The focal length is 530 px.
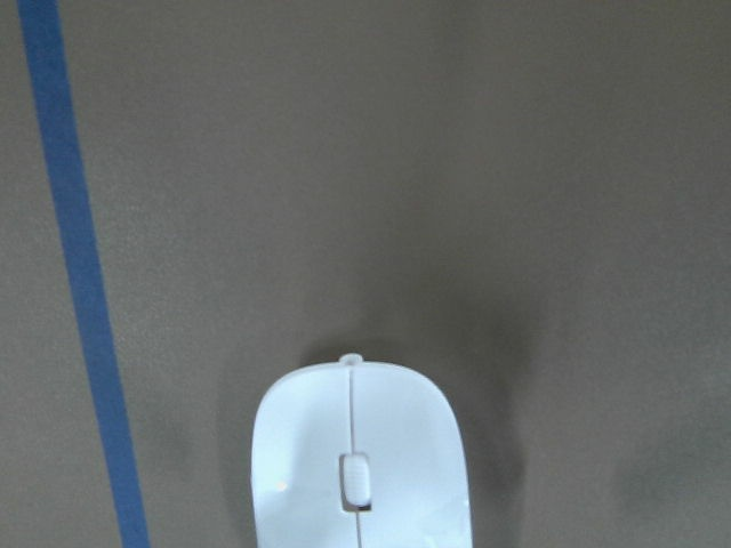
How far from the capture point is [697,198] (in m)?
0.123

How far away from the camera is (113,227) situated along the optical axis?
14.0cm

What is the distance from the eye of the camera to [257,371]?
0.151 metres

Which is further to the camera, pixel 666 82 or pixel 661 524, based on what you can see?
pixel 661 524

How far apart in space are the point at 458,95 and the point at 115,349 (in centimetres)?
11.7

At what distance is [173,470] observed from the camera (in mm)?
167

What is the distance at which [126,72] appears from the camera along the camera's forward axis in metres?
0.126

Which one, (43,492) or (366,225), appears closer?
(366,225)

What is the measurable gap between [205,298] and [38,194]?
50 millimetres

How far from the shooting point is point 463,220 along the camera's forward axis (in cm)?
13.1

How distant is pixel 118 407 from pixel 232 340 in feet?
0.147

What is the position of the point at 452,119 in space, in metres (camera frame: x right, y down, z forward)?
(0.020, -0.036, 0.123)

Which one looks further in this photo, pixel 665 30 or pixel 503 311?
pixel 503 311

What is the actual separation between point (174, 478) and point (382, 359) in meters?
0.080

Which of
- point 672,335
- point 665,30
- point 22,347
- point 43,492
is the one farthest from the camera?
point 43,492

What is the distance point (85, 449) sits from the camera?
0.167m

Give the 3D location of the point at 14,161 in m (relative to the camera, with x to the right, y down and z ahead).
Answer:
(-0.090, -0.030, 0.136)

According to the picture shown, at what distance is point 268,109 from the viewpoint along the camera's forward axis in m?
0.126

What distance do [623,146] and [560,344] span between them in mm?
52

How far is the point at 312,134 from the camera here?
127 millimetres

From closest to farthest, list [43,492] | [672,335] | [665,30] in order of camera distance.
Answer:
[665,30] → [672,335] → [43,492]

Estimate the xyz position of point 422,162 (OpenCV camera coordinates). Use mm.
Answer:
(14, -27, 127)
